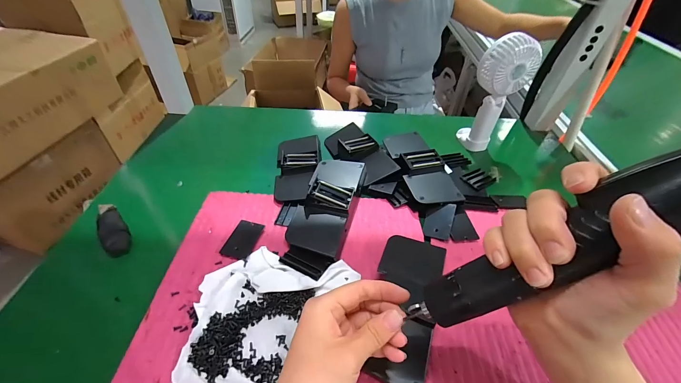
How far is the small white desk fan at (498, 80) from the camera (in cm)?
49.8
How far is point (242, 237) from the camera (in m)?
0.381
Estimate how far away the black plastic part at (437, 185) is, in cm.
43.7
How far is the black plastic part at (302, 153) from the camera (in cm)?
50.6
